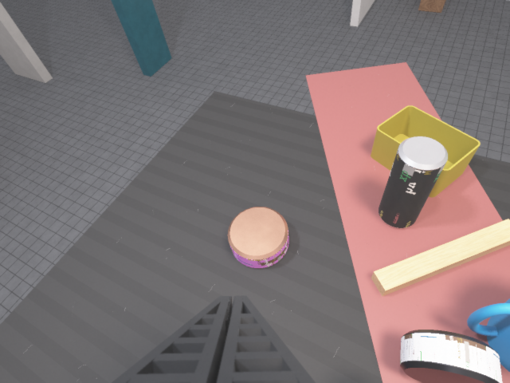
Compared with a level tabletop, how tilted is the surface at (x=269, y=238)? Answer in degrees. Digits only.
0
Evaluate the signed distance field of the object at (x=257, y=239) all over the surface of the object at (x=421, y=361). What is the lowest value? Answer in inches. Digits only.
6.6
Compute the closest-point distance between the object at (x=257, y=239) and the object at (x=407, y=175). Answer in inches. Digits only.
5.4
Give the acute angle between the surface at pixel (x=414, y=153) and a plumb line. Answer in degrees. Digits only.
90
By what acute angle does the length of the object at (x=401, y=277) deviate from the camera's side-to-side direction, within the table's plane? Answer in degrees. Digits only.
19
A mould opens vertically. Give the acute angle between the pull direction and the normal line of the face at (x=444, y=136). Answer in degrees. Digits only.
90
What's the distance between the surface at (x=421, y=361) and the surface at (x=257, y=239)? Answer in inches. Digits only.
8.9
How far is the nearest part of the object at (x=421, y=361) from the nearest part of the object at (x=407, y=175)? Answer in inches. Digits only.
6.0
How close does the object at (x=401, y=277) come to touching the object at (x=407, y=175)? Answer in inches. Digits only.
1.8
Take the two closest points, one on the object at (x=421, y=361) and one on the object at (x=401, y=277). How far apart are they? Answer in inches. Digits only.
2.2
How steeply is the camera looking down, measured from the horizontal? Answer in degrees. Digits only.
52
